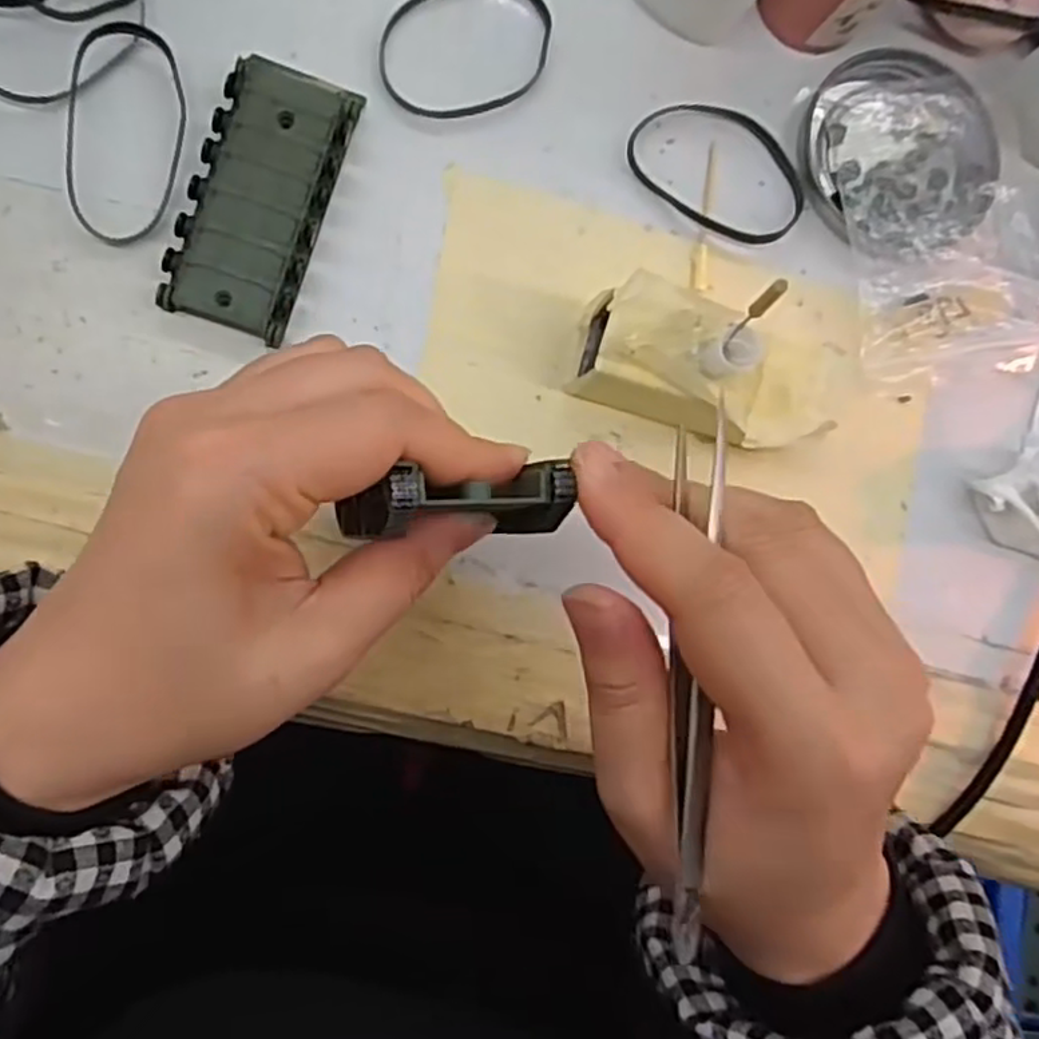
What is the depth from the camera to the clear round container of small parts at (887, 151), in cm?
32.0
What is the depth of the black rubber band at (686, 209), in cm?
31.7
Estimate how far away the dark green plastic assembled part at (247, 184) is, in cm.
28.5
